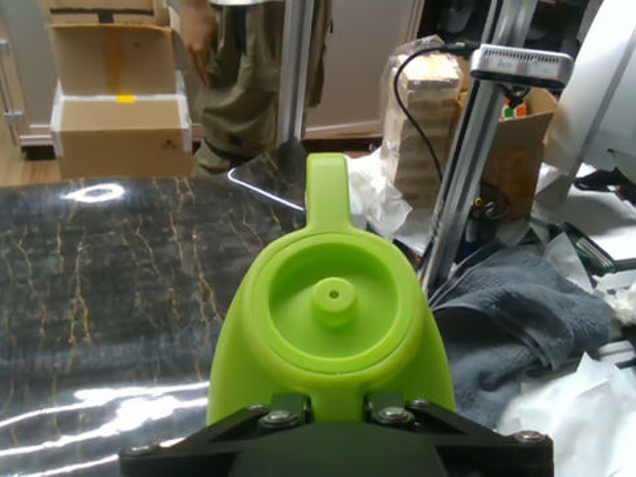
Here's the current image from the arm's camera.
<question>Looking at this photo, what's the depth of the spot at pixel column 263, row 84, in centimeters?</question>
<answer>It's 137.2 centimeters away.</answer>
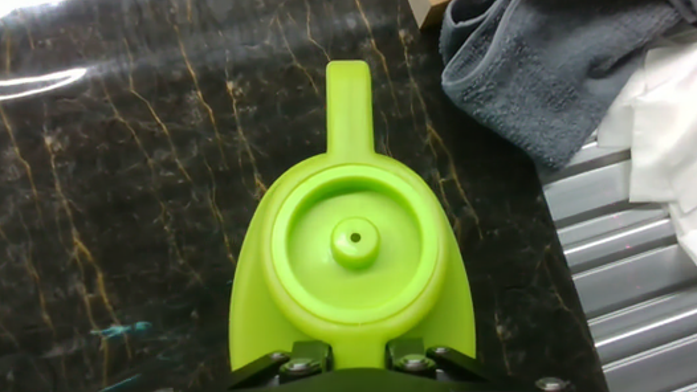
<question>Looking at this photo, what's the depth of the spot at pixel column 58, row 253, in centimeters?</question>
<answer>It's 47.6 centimeters away.</answer>
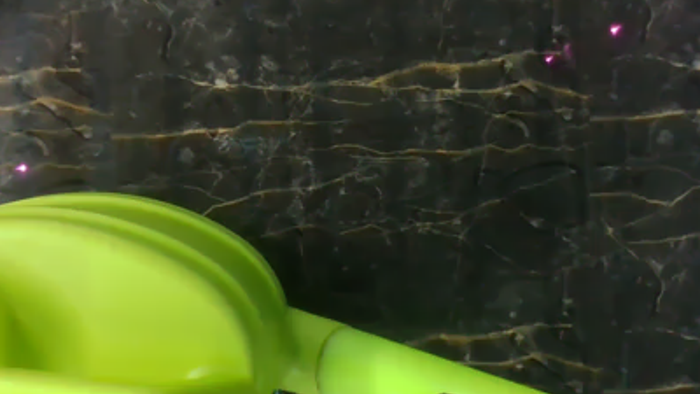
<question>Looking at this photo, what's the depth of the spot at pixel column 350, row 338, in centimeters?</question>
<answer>It's 36.0 centimeters away.</answer>
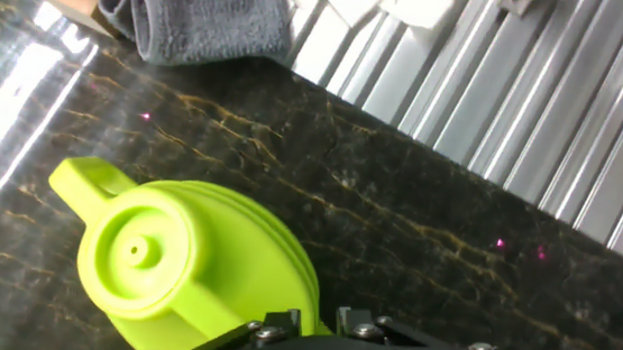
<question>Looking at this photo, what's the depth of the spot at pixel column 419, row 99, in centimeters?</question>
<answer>It's 49.5 centimeters away.</answer>
